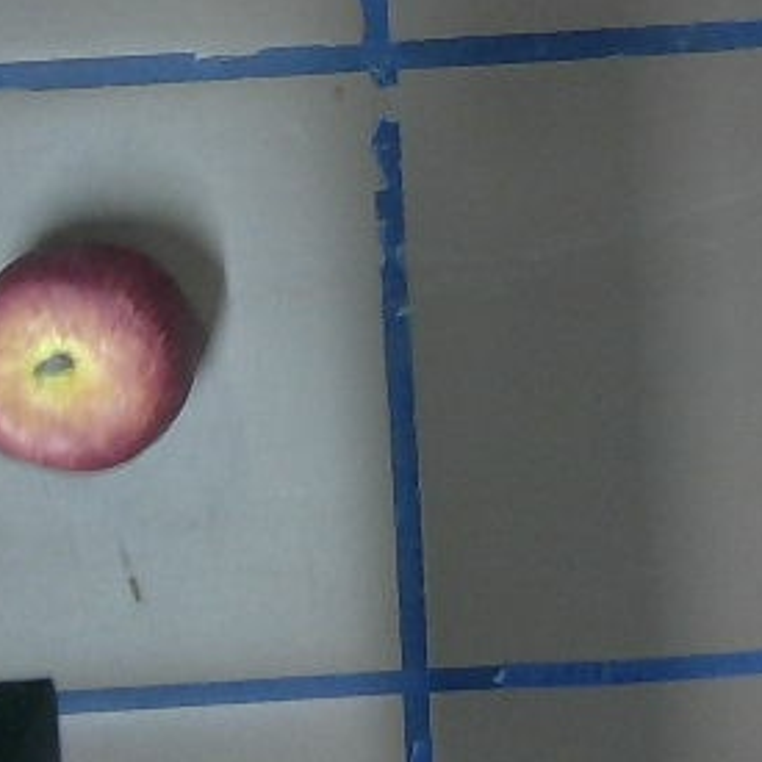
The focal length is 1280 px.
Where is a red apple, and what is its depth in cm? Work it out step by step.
Position in the image: (78, 342)
Edge pixels: (44, 464), (112, 244)
Size in pixels = √((112 − 44)² + (464 − 244)²) = 230 px
Physical size ≈ 7.5 cm
Distance = focal length × physical size / size in pixels = 1280 × 7.5 / 230 = 41.7 cm
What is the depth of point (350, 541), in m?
0.478
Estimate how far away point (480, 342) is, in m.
0.462
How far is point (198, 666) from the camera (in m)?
0.488
